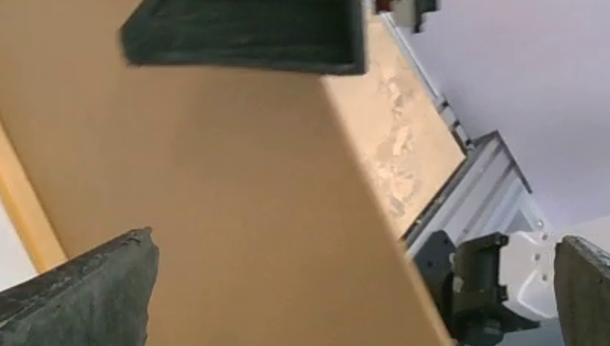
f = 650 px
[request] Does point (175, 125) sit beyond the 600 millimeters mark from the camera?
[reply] No.
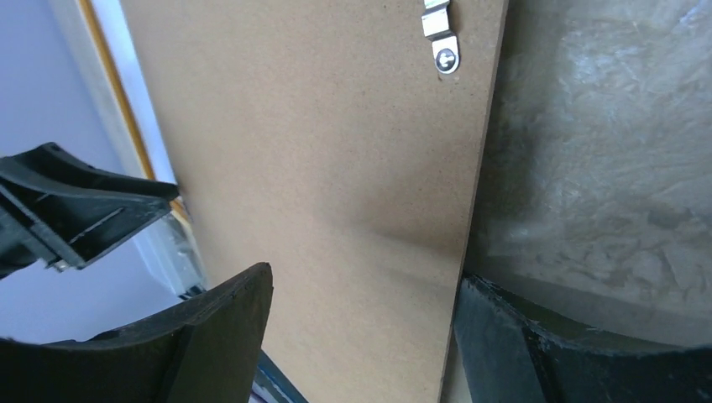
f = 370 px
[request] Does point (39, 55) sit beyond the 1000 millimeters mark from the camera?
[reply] No.
